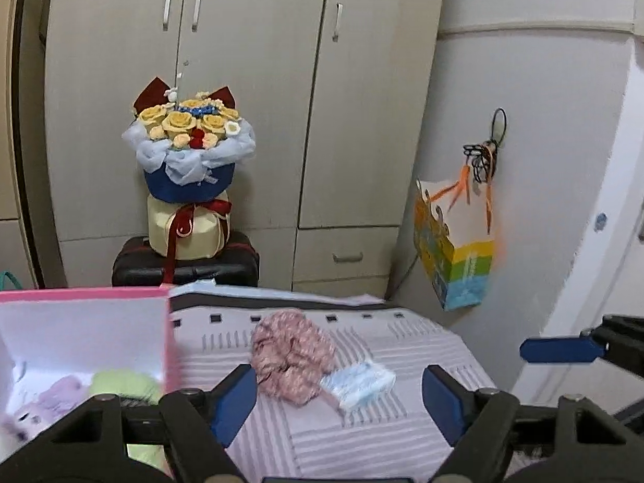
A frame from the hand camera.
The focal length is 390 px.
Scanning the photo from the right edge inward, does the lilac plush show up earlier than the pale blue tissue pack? no
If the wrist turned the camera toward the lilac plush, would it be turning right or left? left
